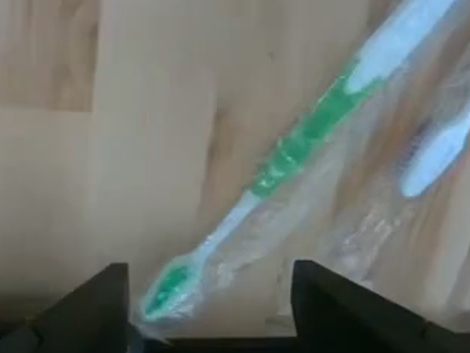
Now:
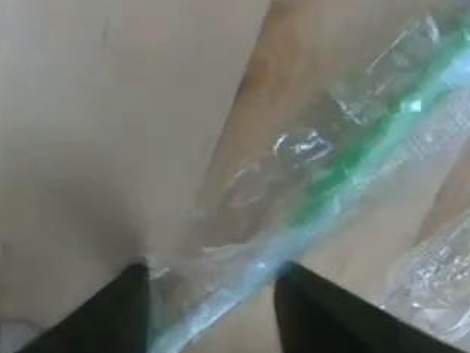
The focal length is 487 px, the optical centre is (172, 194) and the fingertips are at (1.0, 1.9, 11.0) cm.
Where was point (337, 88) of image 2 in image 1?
[275, 136]
